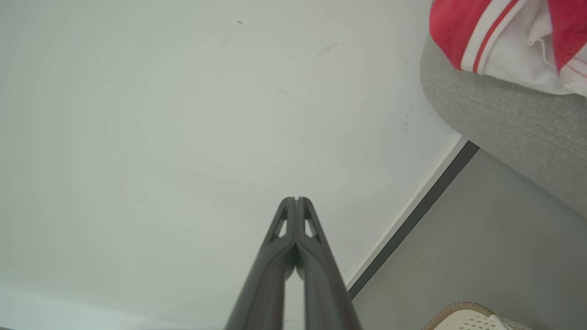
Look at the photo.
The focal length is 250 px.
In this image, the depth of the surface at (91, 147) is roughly 557 mm.
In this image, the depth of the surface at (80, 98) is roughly 510 mm.
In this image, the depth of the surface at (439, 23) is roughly 199 mm.
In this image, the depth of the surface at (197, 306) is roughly 812 mm.
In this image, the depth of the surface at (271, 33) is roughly 467 mm.
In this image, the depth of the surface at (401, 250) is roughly 716 mm.
